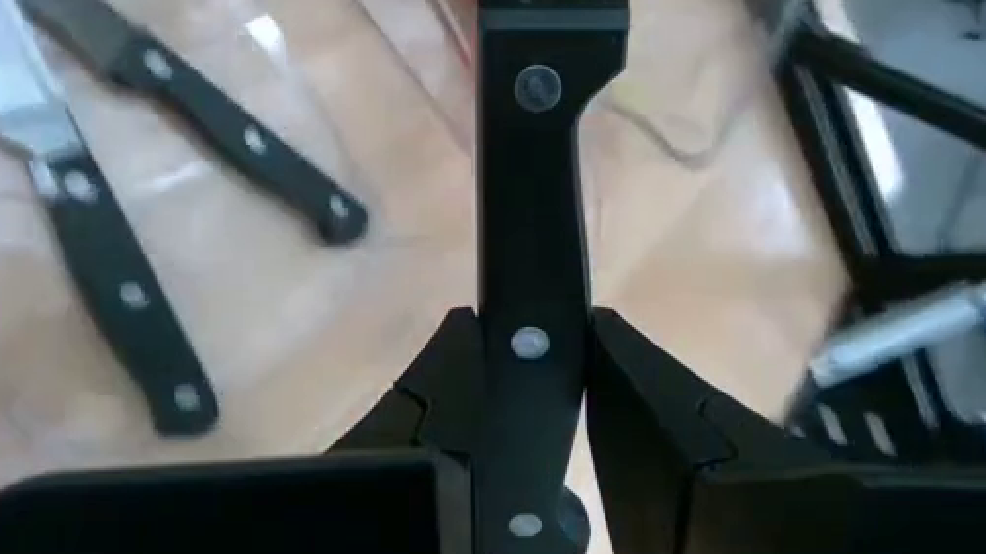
Query: I'd like the real length of the knife handle at (108, 265), please. Measure in mm. Return JSON.
Result: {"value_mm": 97}
Query: distance from camera to the knife handle at (108, 265) in mm? Return JSON.
Result: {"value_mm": 190}
